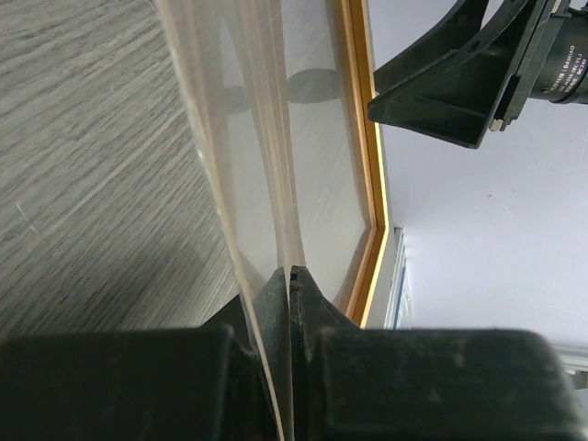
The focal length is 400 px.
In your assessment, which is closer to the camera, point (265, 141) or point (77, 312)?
point (77, 312)

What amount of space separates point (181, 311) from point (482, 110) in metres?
0.233

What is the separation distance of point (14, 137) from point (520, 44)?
0.257m

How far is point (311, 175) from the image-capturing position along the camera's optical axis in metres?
0.254

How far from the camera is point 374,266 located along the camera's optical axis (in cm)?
37.9

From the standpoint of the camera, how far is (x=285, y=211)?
8.59 inches

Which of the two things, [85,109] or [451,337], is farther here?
[85,109]

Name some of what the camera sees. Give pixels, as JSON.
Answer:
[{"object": "clear sheet", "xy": [262, 137]}]

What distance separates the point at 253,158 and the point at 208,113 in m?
0.038

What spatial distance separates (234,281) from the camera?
17.3 centimetres

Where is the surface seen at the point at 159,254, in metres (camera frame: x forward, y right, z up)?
(0.129, -0.044, -0.011)

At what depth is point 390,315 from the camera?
0.564 meters

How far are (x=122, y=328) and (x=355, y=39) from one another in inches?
10.99

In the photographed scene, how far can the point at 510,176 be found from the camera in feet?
1.758

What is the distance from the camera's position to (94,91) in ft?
0.345

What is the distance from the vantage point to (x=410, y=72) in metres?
0.321

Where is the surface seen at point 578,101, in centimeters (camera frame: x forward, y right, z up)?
(27.3, 19.9, 8.3)

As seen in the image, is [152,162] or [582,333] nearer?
[152,162]
